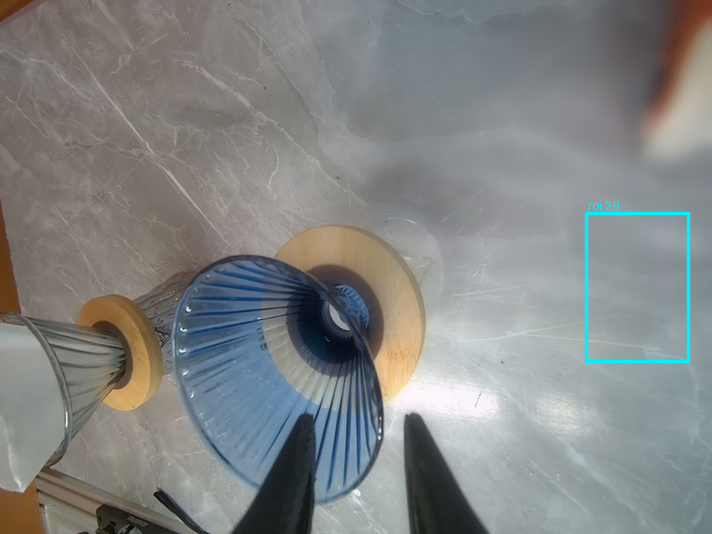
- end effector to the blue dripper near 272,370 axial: 2.2 inches.
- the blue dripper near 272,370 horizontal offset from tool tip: Left 1.9 inches.
